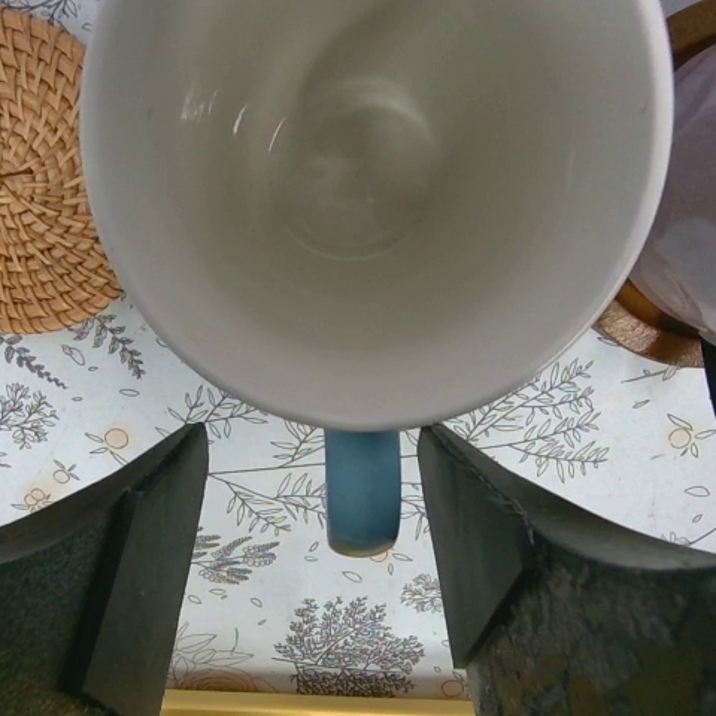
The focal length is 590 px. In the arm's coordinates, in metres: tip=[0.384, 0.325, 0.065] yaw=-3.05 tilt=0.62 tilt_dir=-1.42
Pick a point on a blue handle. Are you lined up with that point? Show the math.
Blue handle: pixel (364, 485)
Spot straight below the gripper: (321, 378)
Gap right in the picture ≈ 0.012 m
Gap up in the picture ≈ 0.010 m, ignoring height (the point only appears below the landing spot because of the viewpoint)
Picture right, in the arm's axes = (cos(yaw), sin(yaw)) = (cos(-3.05), sin(-3.05)) = (-0.996, -0.091)
Picture up, in the arm's axes = (-sin(yaw), cos(yaw)) = (0.091, -0.996)
Move = gap right × picture right + gap up × picture up = 0.012 × (-0.996, -0.091) + 0.010 × (0.091, -0.996) = (-0.011, -0.011) m
Target = tip + move = (0.384, 0.325) + (-0.011, -0.011) = (0.373, 0.314) m
Distance to move = √((-0.011)² + (-0.011)²) = 0.016 m
Lined up (within 0.02 m)? 0.016 < 0.02, so yes
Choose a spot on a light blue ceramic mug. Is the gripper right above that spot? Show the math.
Light blue ceramic mug: pixel (367, 208)
Spot straight below the gripper: (321, 378)
Gap right in the picture ≈ 0.014 m
Gap up in the picture ≈ 0.057 m
Picture right, in the arm's axes = (cos(yaw), sin(yaw)) = (cos(-3.05), sin(-3.05)) = (-0.996, -0.091)
Picture up, in the arm's axes = (-sin(yaw), cos(yaw)) = (0.091, -0.996)
Move = gap right × picture right + gap up × picture up = 0.014 × (-0.996, -0.091) + 0.057 × (0.091, -0.996) = (-0.009, -0.058) m
Target = tip + move = (0.384, 0.325) + (-0.009, -0.058) = (0.375, 0.267) m
Distance to move = √((-0.009)² + (-0.058)²) = 0.059 m
Lined up (within 0.02 m)? 0.059 ≥ 0.02, so no
